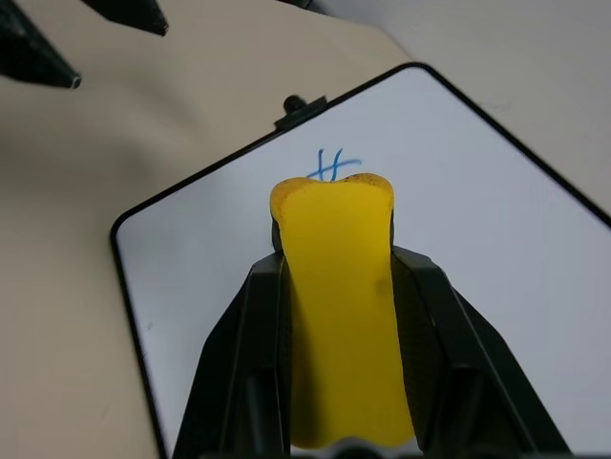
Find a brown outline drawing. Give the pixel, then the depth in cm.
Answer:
I don't see any brown outline drawing in this image.
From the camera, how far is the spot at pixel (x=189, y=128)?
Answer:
In this image, the depth of the spot at pixel (x=189, y=128) is roughly 28.1 centimetres.
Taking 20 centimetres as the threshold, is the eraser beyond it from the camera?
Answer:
nope
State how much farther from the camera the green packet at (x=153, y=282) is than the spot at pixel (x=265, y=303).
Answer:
I don't see a green packet.
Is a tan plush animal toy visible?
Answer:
nope
